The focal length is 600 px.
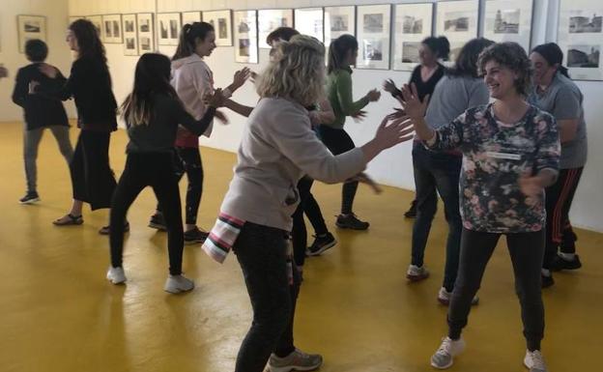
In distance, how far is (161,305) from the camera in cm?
344

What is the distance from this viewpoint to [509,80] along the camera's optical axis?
8.00 ft

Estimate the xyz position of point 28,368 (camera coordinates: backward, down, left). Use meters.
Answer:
(-2.73, 0.83, 1.24)

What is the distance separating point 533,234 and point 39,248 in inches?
138

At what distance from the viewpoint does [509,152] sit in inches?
94.1

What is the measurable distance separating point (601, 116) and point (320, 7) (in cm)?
355

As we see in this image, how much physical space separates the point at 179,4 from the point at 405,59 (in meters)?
4.49

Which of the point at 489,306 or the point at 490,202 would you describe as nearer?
the point at 490,202

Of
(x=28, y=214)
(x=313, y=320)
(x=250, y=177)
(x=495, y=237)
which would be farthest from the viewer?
(x=28, y=214)

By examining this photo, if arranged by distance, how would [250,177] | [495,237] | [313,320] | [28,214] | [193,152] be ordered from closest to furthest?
[250,177] → [495,237] → [313,320] → [193,152] → [28,214]

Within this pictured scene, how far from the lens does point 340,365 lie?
2777mm

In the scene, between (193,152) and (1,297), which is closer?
(1,297)

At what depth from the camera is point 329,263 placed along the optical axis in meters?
4.16

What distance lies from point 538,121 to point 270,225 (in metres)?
1.14

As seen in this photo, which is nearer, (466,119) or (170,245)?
(466,119)

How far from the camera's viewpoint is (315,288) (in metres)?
3.71

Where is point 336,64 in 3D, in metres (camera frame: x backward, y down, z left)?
(-4.30, -0.87, -0.25)

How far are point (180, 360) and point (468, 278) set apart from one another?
136 centimetres

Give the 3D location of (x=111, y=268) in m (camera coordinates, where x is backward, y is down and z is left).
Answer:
(-3.78, 0.51, 1.19)

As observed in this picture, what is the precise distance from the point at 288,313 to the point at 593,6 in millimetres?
3801

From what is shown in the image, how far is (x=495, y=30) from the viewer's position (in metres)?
5.42

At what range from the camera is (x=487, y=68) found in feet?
8.15

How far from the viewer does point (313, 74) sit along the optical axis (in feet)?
6.89
